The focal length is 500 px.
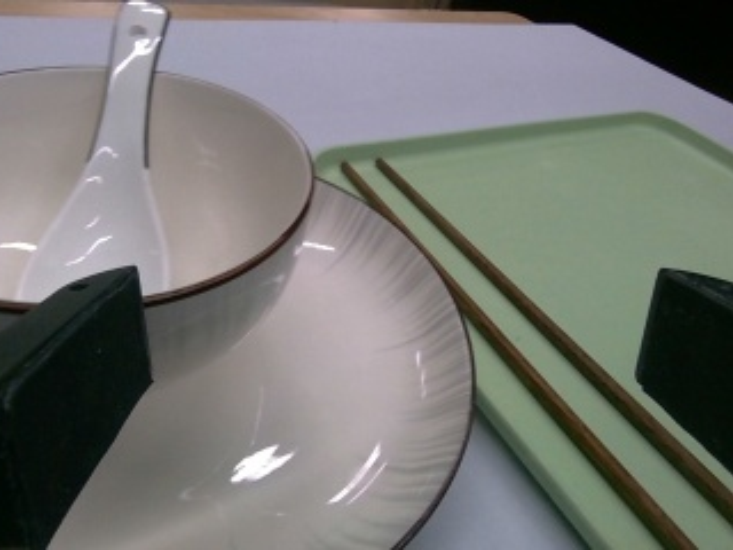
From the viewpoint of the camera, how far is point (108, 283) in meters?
0.077

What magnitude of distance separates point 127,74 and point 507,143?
26.8cm

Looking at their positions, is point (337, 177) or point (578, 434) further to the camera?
point (337, 177)

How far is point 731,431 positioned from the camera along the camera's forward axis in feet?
0.244

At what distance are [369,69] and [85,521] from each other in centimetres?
36.6

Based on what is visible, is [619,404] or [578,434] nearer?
[578,434]

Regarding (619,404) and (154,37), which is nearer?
(154,37)

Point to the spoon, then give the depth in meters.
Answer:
[101, 193], 0.153 meters

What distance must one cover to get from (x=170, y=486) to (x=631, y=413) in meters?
0.174

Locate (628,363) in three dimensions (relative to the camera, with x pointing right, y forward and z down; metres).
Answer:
(0.117, 0.228, 0.040)

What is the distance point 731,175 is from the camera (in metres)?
0.417

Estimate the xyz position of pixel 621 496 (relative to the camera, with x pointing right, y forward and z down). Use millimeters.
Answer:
(88, 175, 77)

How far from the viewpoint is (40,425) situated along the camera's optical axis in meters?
0.059

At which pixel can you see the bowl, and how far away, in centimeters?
(202, 173), 16.7 centimeters

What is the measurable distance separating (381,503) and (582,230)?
221 millimetres

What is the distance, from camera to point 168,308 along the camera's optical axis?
8.5 centimetres

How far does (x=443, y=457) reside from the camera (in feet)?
0.465

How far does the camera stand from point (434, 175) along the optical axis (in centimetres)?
30.3

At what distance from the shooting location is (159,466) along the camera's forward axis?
14.3 cm
